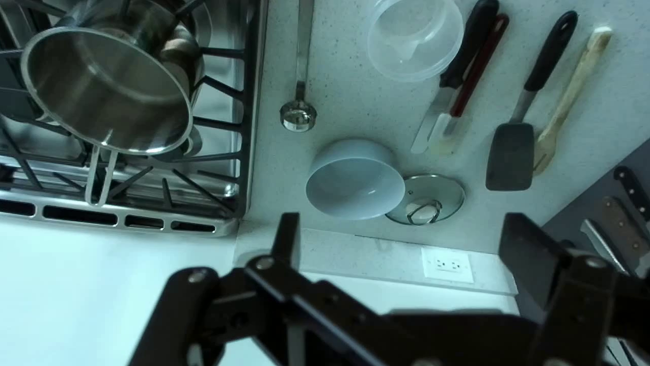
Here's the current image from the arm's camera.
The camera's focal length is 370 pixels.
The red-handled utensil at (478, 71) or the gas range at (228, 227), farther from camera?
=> The gas range
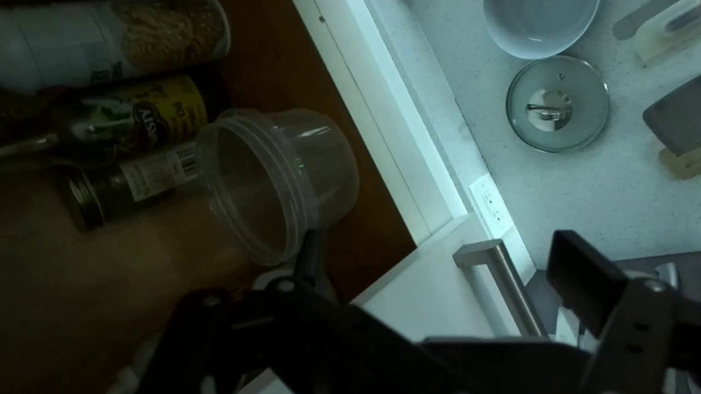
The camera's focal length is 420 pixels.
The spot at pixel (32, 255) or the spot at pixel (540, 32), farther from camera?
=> The spot at pixel (540, 32)
